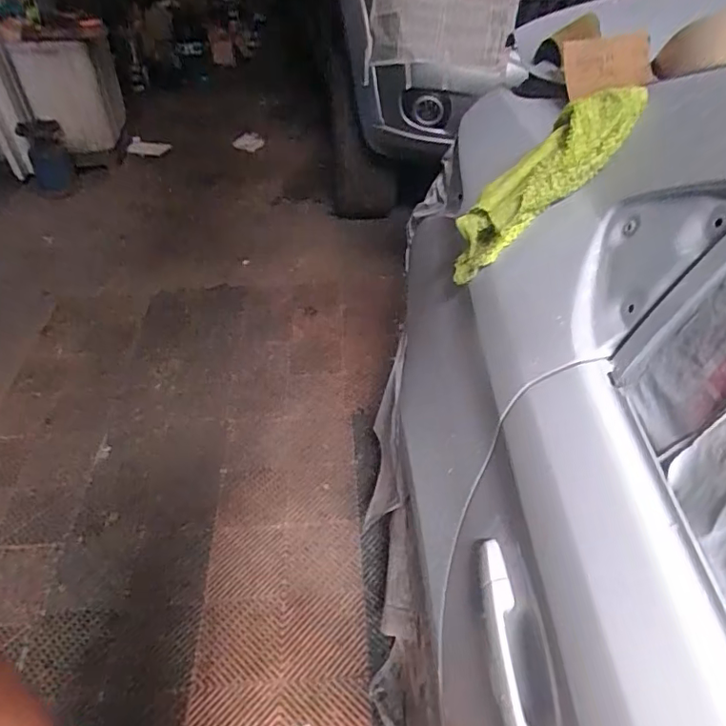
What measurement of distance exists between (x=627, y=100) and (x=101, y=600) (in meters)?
1.510

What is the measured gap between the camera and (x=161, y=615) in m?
1.359

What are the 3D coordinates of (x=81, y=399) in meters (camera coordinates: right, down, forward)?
(-0.959, 0.125, 1.876)

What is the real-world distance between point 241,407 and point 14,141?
1.406 metres

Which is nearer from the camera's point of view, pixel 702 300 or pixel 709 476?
pixel 709 476

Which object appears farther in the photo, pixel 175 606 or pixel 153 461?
pixel 153 461

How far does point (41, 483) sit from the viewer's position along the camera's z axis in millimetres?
1579

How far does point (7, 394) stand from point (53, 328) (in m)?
0.324

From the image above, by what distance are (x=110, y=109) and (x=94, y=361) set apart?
113.4 cm

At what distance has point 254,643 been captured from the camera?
1308mm

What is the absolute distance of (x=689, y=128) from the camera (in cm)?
49.6

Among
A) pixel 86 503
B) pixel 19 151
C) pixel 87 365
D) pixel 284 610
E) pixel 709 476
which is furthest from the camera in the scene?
pixel 19 151

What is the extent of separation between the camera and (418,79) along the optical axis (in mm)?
1521

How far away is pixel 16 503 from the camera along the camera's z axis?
4.956ft

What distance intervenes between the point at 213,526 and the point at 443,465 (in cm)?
81.6

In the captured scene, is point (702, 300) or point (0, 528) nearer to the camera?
point (702, 300)

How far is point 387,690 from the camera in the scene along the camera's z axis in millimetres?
1230

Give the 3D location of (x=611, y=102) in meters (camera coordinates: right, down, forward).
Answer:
(0.260, -0.273, 0.578)

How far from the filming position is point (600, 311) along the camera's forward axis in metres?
0.530

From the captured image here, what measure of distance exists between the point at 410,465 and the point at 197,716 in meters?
0.759

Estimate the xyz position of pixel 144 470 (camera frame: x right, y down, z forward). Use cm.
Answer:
(-63.9, 31.3, 161.0)

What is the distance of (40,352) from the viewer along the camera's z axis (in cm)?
207.1

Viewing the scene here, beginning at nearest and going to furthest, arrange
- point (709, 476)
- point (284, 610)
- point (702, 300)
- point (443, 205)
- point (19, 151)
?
point (709, 476) → point (702, 300) → point (443, 205) → point (284, 610) → point (19, 151)
